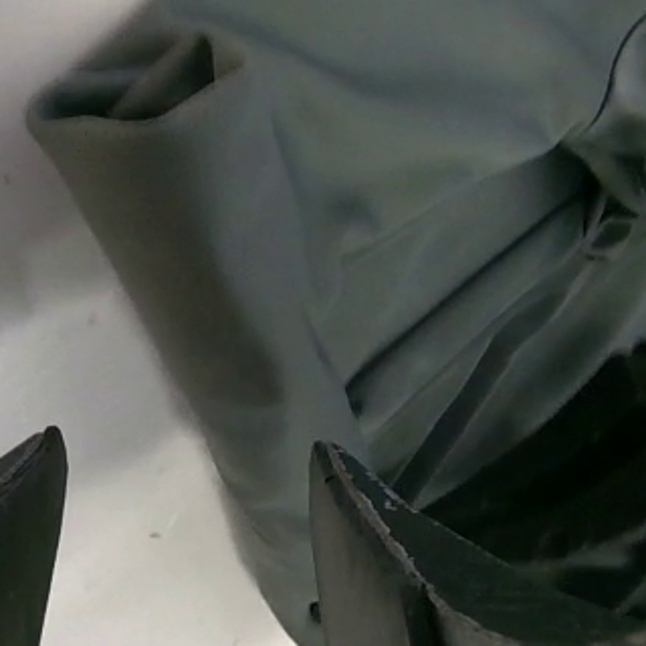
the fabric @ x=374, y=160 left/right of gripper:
right
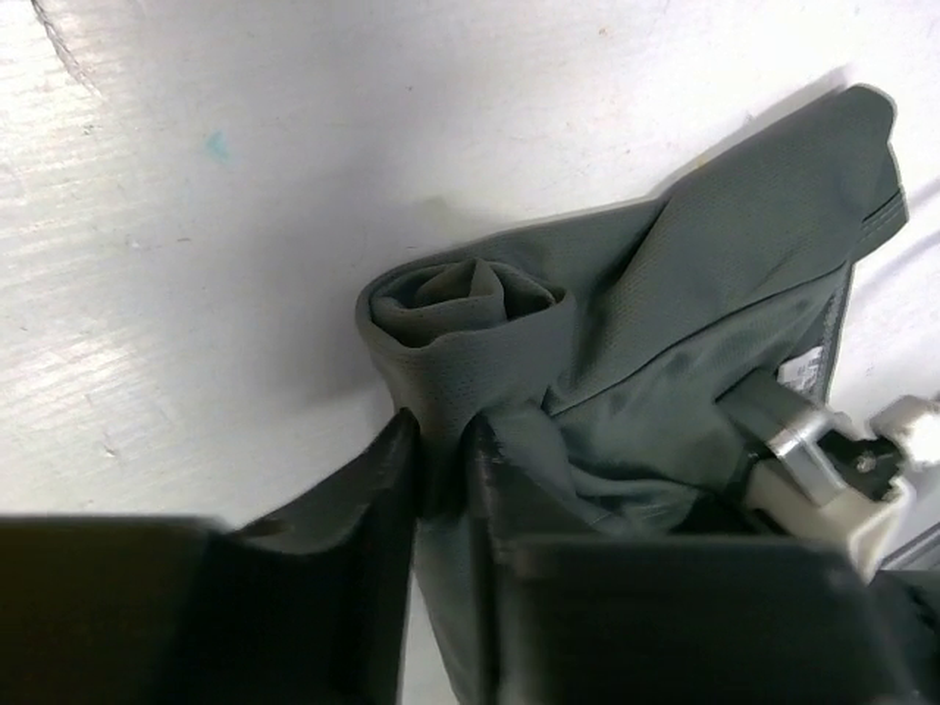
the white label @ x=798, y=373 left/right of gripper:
right
